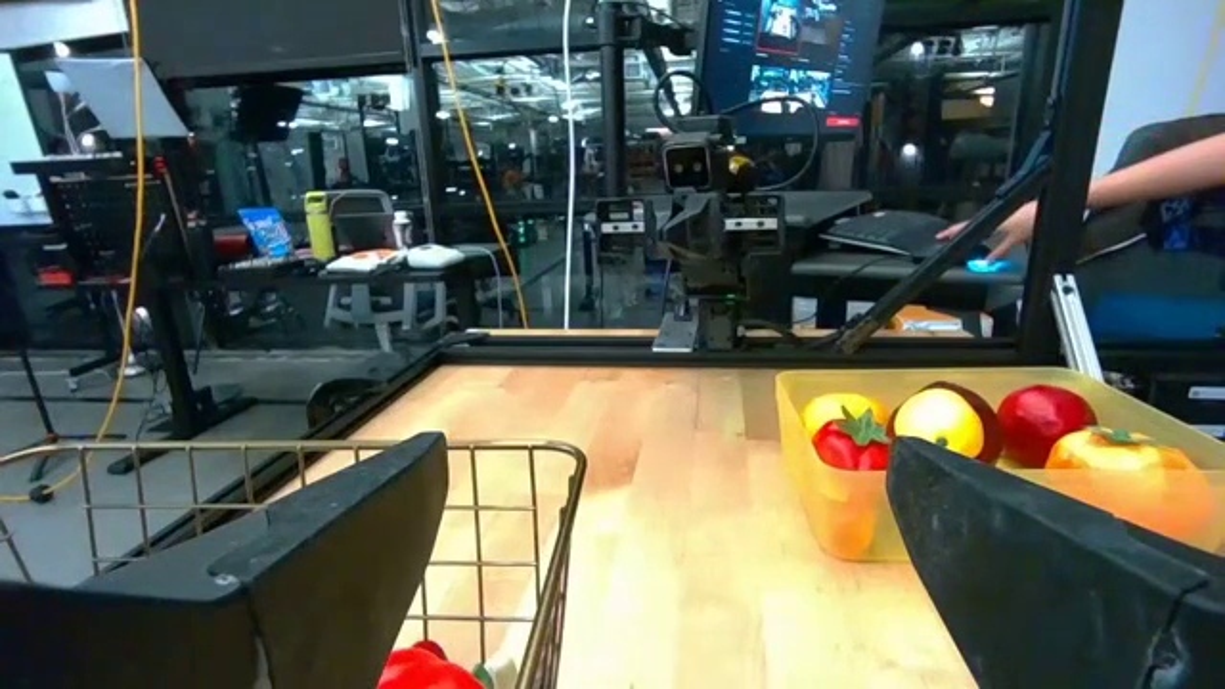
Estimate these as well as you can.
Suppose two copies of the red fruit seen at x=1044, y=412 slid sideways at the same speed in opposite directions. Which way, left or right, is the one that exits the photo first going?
Right
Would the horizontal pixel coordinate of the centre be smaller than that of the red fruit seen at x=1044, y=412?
Yes
